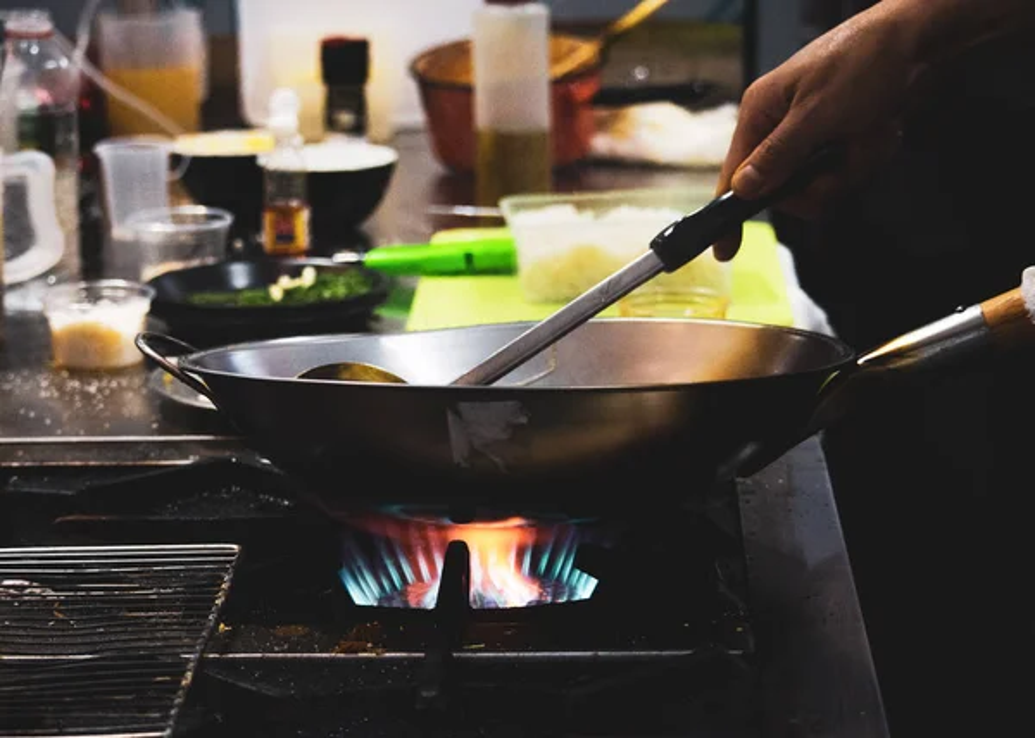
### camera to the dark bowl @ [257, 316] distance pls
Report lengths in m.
1.67 m

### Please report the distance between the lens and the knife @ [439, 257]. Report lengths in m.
1.88 m

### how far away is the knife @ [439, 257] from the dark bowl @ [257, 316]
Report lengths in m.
0.24 m

